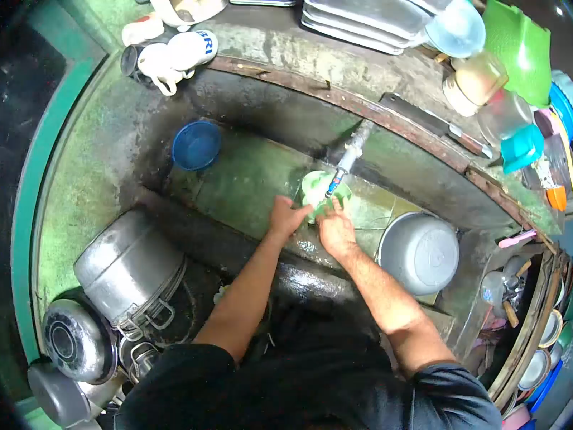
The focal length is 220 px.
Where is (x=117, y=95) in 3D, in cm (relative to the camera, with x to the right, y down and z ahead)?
(-47.6, -32.9, 41.4)

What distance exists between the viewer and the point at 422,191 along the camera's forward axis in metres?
0.708

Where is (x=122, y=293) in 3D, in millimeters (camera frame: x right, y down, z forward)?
(-383, 181, 389)

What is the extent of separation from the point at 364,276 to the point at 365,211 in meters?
0.502

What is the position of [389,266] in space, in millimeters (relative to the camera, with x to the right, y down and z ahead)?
(397, 199, 779)

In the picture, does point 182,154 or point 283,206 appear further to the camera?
point 182,154

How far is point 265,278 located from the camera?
43.2 centimetres

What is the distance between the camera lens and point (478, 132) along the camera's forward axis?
0.313 meters

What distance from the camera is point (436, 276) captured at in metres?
0.674

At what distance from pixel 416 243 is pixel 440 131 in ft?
1.459

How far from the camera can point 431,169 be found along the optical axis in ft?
1.805

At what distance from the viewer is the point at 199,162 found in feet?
2.792

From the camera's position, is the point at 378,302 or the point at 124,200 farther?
the point at 124,200

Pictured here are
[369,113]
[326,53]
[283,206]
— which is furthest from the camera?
[283,206]

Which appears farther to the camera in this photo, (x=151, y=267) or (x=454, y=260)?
(x=454, y=260)

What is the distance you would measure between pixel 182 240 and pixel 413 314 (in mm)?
613

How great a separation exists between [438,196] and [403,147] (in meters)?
0.306

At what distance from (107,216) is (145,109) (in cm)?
37.8

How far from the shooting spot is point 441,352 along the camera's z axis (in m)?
0.216

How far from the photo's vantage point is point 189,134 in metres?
0.805

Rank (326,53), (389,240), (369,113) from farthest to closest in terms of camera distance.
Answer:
1. (389,240)
2. (369,113)
3. (326,53)

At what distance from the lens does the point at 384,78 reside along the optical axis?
13.49 inches

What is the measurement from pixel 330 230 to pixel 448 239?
532 millimetres
